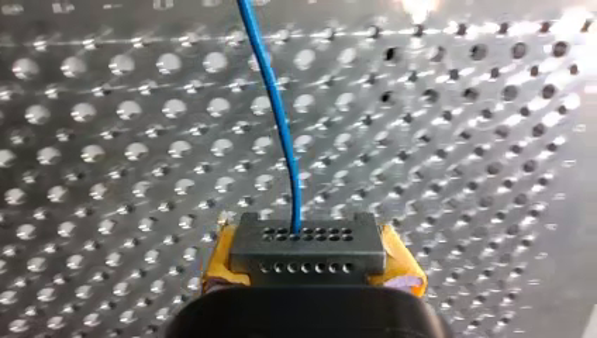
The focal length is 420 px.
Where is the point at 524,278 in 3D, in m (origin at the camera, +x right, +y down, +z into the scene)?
(0.135, 0.059, 0.258)

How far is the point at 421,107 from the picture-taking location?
0.20 meters

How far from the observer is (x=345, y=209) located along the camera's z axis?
225mm

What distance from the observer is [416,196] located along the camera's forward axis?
0.23 m

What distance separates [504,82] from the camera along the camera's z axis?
0.20 metres

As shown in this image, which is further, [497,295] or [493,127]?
[497,295]

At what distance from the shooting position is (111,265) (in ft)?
0.74

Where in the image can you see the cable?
[278,120]

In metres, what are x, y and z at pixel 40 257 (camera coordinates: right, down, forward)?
(-0.135, 0.039, 0.220)

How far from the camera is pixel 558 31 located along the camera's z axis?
19.4cm

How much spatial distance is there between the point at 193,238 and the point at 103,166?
0.187 feet

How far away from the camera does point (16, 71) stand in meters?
0.18

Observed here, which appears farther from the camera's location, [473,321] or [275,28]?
[473,321]

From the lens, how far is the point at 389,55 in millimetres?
192

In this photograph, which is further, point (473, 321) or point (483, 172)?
point (473, 321)

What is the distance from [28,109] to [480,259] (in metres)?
0.24

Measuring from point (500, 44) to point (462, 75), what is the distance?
21mm
